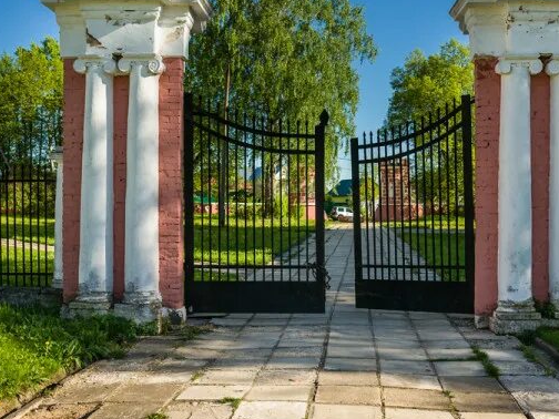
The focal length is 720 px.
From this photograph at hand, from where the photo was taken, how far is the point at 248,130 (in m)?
7.82

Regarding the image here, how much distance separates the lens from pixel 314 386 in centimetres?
559

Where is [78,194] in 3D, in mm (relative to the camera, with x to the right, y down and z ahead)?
(-2198, -169, 8016)

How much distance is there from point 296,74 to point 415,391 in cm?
2332

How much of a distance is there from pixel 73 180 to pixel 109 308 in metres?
1.48

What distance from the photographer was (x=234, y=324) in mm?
8346

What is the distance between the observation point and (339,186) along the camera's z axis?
53.8ft

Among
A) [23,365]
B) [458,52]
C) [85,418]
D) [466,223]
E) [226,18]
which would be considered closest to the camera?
[85,418]

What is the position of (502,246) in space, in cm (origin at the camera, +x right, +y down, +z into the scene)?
(238, 40, 754)

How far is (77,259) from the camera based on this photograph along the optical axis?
26.4 feet

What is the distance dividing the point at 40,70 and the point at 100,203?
40.7 meters

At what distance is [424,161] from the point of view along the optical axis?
27.2ft

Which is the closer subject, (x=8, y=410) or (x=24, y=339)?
(x=8, y=410)

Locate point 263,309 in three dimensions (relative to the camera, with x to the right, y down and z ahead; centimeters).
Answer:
(-18, 115, 831)

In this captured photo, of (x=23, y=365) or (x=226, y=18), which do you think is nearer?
(x=23, y=365)

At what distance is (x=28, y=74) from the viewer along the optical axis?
44.9m

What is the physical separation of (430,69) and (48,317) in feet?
136

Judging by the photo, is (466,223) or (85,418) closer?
(85,418)

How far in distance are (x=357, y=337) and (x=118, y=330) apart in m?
2.43

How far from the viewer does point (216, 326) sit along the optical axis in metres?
8.18

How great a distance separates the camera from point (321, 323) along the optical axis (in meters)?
8.36

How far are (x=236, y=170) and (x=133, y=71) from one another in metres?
1.63

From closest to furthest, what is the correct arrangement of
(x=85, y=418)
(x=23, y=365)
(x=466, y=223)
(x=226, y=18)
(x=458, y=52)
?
(x=85, y=418) < (x=23, y=365) < (x=466, y=223) < (x=226, y=18) < (x=458, y=52)
